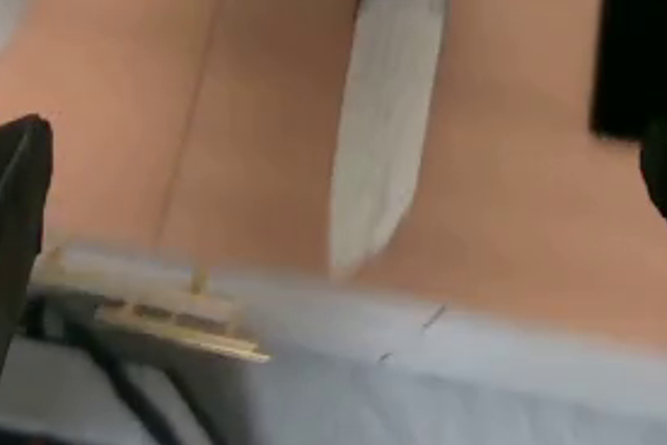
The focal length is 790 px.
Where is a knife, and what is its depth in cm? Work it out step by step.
Position in the image: (397, 51)
Edge pixels: (356, 24), (442, 39)
Size in the image = sqrt((442 - 356)^2 + (39 - 24)^2) = 87 px
Physical size ≈ 4.4 cm
Depth = focal length * physical size / size in the image = 790 * 4.4 / 87 = 40.0 cm
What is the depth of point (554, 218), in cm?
37.5
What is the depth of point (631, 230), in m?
0.372
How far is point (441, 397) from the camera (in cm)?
111.1
